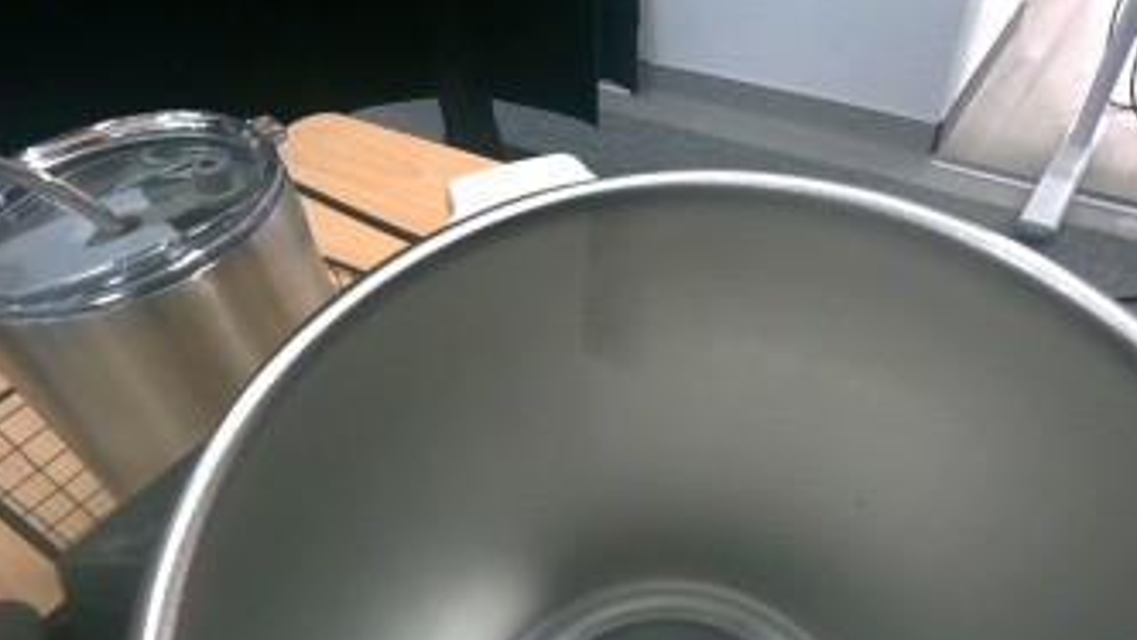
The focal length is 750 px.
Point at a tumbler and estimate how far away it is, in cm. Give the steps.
Pixel: (128, 292)
Opposite edges: (14, 381), (265, 138)
Apparent size = √((265 − 14)² + (381 − 138)²) = 349 px
Real size ≈ 8.5 cm
Depth = focal length × real size / apparent size = 750 × 8.5 / 349 = 18.3 cm
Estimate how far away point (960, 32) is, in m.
1.49
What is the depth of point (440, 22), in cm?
147.1
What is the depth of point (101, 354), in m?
0.17
